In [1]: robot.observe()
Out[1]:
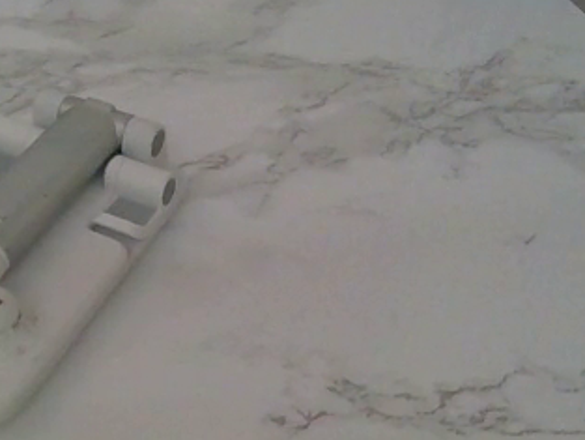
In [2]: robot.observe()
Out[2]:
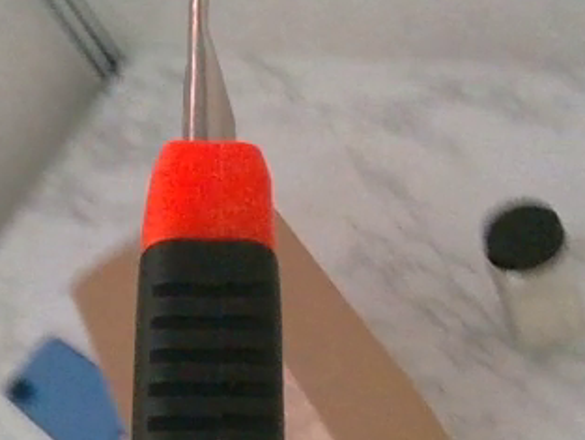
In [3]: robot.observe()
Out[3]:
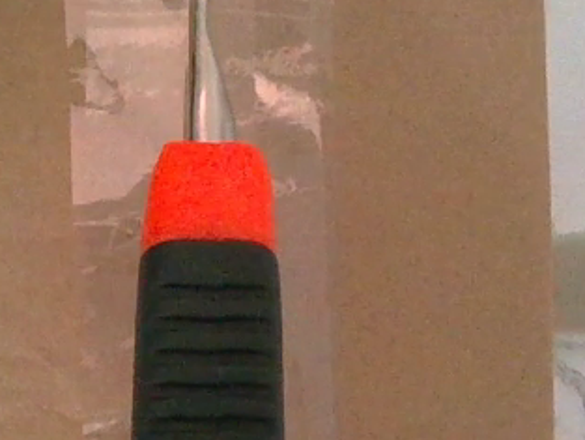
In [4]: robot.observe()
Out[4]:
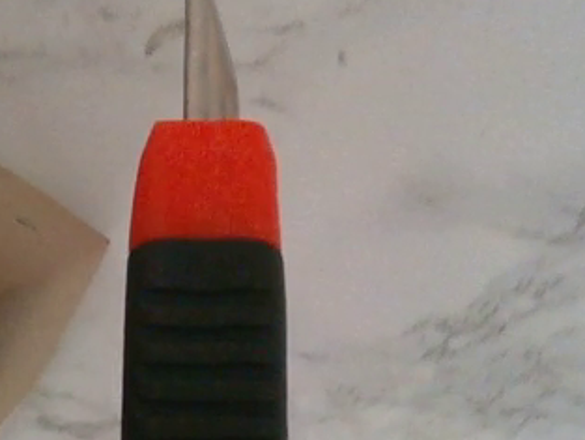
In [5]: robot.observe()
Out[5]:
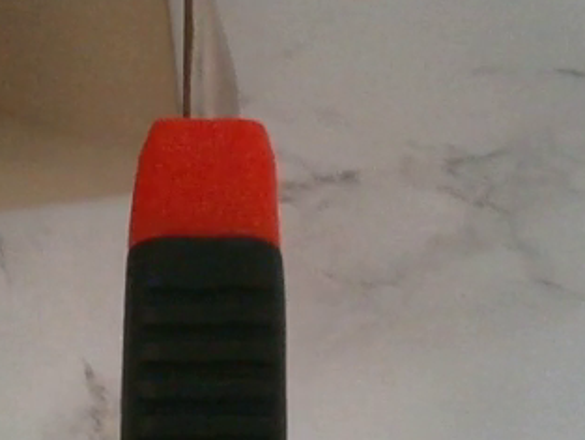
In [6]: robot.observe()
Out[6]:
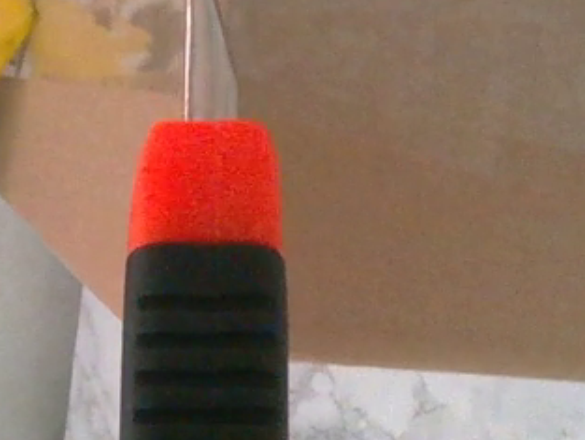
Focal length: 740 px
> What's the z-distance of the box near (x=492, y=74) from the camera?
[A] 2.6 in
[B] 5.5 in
B
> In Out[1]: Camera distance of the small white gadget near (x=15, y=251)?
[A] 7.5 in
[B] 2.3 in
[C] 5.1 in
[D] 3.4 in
A
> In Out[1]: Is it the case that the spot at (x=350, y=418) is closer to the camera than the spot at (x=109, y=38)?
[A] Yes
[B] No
A
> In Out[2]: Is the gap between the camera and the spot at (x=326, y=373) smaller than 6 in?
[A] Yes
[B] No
B
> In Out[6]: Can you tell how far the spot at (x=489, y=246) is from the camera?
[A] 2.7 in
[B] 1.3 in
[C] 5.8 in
C
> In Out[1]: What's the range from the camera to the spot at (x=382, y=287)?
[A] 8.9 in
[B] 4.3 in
A
